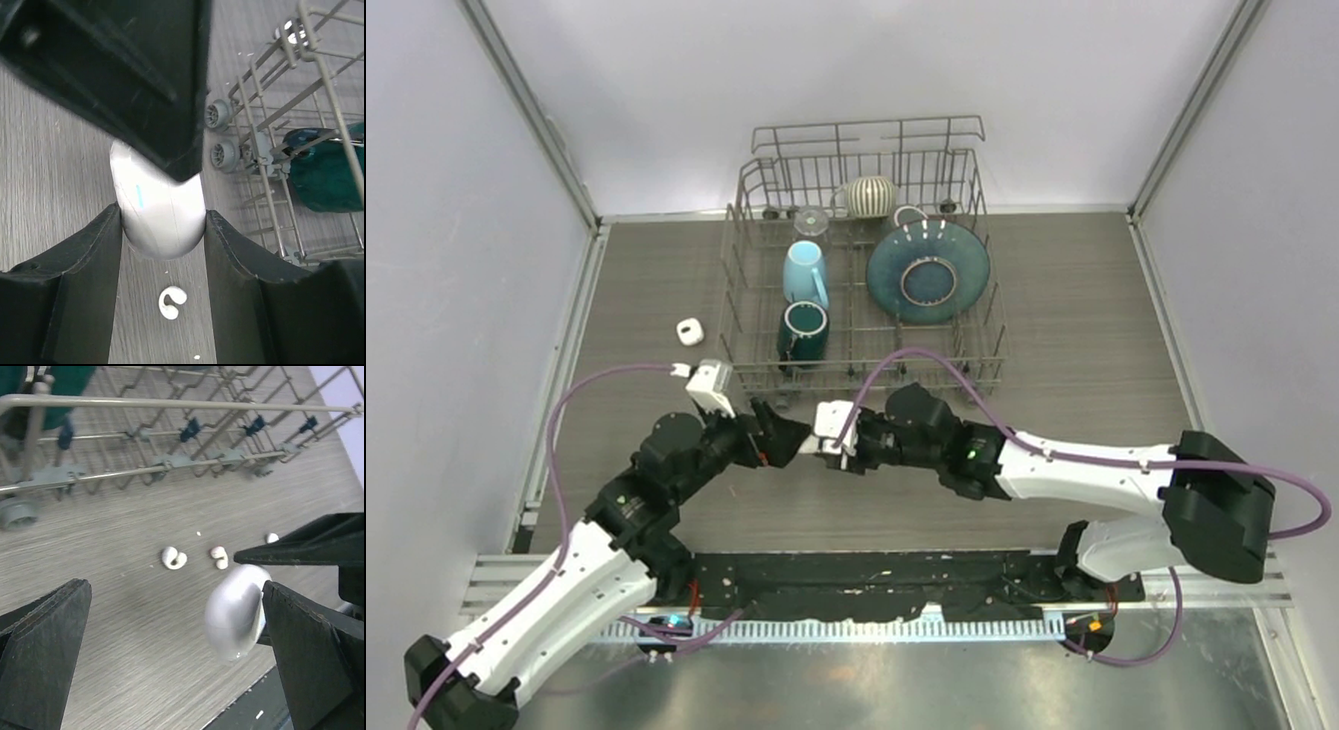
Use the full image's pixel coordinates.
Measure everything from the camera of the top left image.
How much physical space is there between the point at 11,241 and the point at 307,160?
282 mm

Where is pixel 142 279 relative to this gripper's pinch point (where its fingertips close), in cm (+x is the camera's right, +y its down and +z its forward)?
(-2.7, 7.1, 12.1)

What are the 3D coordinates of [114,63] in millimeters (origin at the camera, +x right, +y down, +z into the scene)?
(-20, -35, 86)

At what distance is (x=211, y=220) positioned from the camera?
126mm

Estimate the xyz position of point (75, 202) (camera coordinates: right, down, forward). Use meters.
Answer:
(-0.098, 0.019, 0.269)

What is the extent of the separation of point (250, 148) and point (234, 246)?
21.3cm

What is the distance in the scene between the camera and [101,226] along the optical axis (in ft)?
0.372

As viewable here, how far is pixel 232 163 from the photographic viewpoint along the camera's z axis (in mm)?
309

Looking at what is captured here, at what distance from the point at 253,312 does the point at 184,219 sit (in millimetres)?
69

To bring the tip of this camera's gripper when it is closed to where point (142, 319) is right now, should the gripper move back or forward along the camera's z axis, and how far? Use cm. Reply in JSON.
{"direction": "forward", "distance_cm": 11.2}

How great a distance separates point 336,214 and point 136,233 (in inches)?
12.62

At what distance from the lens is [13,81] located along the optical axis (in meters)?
0.279

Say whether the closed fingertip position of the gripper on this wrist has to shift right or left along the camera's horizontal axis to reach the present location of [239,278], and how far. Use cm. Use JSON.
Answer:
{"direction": "right", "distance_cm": 2.4}

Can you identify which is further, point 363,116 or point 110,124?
point 363,116

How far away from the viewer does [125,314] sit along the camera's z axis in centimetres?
25.7

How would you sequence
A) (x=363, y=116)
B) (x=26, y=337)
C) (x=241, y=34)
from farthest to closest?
(x=363, y=116) → (x=241, y=34) → (x=26, y=337)

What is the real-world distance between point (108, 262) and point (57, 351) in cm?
4.2

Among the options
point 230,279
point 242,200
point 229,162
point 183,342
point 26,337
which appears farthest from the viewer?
point 242,200

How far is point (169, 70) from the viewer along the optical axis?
3.55 inches

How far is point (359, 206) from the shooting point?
0.277 m

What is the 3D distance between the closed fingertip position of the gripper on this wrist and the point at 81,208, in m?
0.146

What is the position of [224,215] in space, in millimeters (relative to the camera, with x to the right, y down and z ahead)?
(45, 35, 320)

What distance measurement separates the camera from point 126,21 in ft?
0.263

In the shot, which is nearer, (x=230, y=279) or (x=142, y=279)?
(x=230, y=279)

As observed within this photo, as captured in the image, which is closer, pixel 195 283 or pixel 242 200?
pixel 195 283

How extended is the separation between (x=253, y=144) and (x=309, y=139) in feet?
0.153

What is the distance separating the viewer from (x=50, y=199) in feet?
0.859
